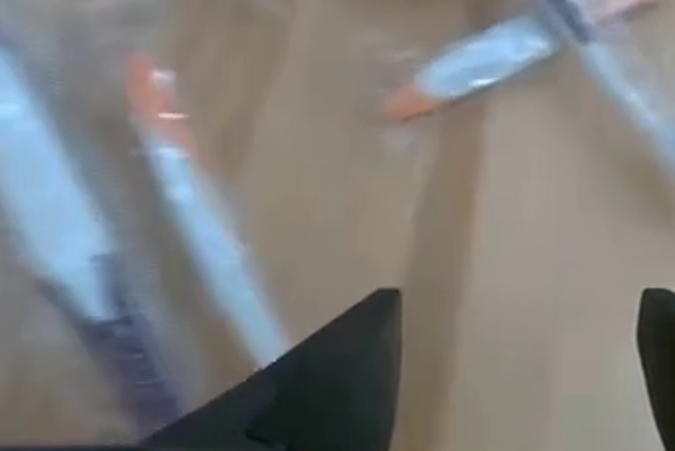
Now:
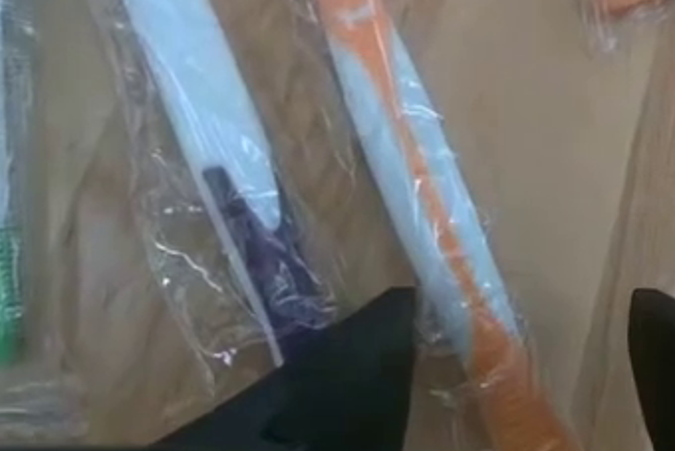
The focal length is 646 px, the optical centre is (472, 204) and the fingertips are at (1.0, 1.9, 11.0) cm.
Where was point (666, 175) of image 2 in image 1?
[444, 244]
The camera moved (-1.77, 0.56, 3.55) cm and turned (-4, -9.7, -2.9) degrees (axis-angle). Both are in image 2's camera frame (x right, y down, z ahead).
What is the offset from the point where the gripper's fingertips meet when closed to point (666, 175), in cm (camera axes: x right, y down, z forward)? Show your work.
Same point in image 1: (444, 244)
Lens distortion: small
Without the rotation = (444, 244) rotated by (4, 9.7, 2.9) degrees = (553, 200)
Parallax in x = 553 − 666 = -113 px
Pixels from centre = 553 − 472 = 81 px
Depth = (focal length × move right − pixels from centre × move ahead) ÷ parallax = (646 × (-1.77) − 81 × 3.55) ÷ (-113) = (-1143.42 − 287.55) ÷ (-113) = -1430.97 ÷ (-113) = 12.7 cm
Right of the camera = (x − centre x) × depth ÷ focal length = (666 − 472) × 12.7 ÷ 646 = 3.8 cm
Down from the camera = (y − centre y) × depth ÷ focal length = (175 − 204) × 12.7 ÷ 646 = -0.6 cm
From the fingertips = (right, down, depth) − fingertips = (3.8, -0.6, 12.7) − (1.0, 1.9, 11.0) = (2.8, -2.5, 1.7) cm
Between the fingers? no
